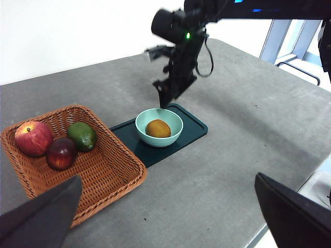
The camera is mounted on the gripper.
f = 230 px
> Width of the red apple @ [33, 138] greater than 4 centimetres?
Yes
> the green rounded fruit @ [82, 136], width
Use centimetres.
Somewhere near 4.7 centimetres.
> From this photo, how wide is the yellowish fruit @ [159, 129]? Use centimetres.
About 6.0 centimetres.
